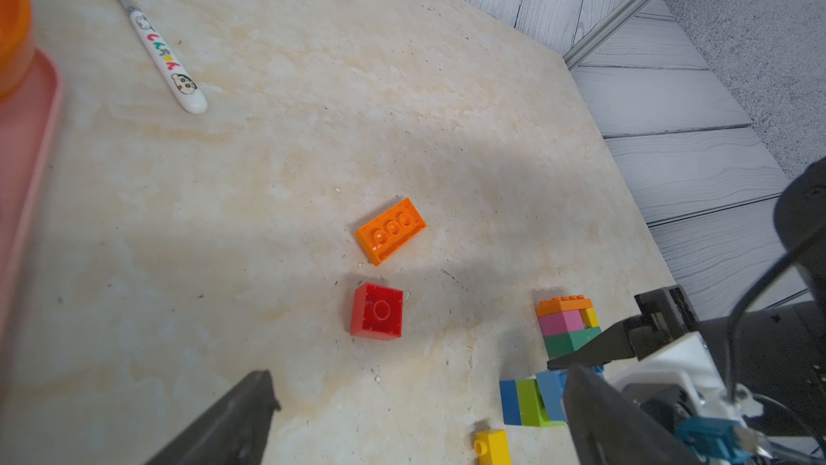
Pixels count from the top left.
If the small red lego brick at (378, 301) and the blue brick at (508, 385) were packed into a tray keeping their left-to-right order from the photo, which end would the small red lego brick at (378, 301) go in, right or left? -> left
Printing this photo line by line beginning at the top, would the blue brick at (508, 385) start printing later than the small red lego brick at (378, 301)? -> yes
In pixel coordinates, is x of the small red lego brick at (378, 301) minus x of the blue brick at (508, 385) positive or negative? -> negative
